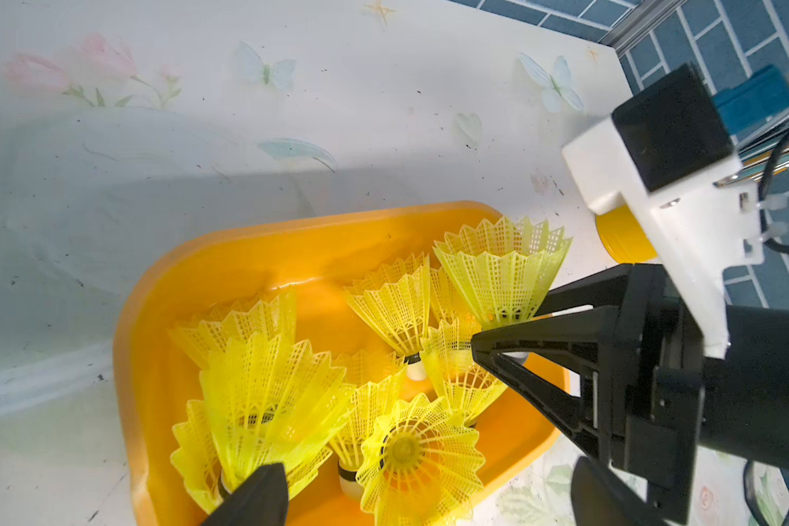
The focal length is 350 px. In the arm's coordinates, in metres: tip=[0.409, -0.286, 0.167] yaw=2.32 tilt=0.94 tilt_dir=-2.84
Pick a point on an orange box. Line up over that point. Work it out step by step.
Orange box: at (311, 254)
Where the gripper would land: (330, 439)
Offset right in the picture ≈ -0.013 m
Offset up in the picture ≈ 0.094 m
Picture right, in the arm's axes = (cos(yaw), sin(yaw)) = (cos(2.32), sin(2.32)) = (-0.681, 0.732)
Picture up, in the arm's axes = (-sin(yaw), cos(yaw)) = (-0.732, -0.681)
Move = offset right × picture right + offset up × picture up = -0.013 × (-0.681, 0.732) + 0.094 × (-0.732, -0.681) = (-0.060, -0.074) m
New position = tip + move = (0.409, -0.286) + (-0.060, -0.074) = (0.349, -0.360) m
Length of the move = √((-0.060)² + (-0.074)²) = 0.095 m
Lined up before moving (within 0.02 m)? 0.095 ≥ 0.02, so no
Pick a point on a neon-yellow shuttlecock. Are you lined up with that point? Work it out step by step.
Neon-yellow shuttlecock: at (416, 475)
Where the gripper would land: (330, 439)
Offset right in the picture ≈ 0.057 m
Offset up in the picture ≈ -0.021 m
Picture right, in the arm's axes = (cos(yaw), sin(yaw)) = (cos(2.32), sin(2.32)) = (-0.681, 0.732)
Picture up, in the arm's axes = (-sin(yaw), cos(yaw)) = (-0.732, -0.681)
Move = offset right × picture right + offset up × picture up = 0.057 × (-0.681, 0.732) + (-0.021) × (-0.732, -0.681) = (-0.023, 0.056) m
New position = tip + move = (0.409, -0.286) + (-0.023, 0.056) = (0.386, -0.230) m
Length of the move = √((-0.023)² + 0.056²) = 0.061 m
Lined up (within 0.02 m)? 0.061 ≥ 0.02, so no
